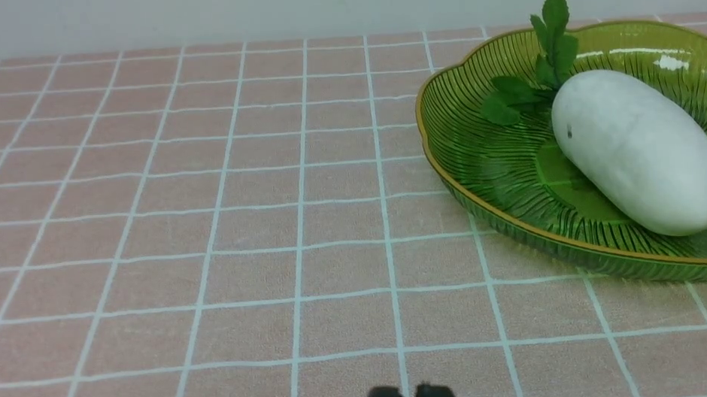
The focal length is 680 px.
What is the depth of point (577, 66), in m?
0.462
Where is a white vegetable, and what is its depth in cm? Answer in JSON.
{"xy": [636, 150], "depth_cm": 34.4}
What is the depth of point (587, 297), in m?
0.334
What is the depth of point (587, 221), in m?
0.371
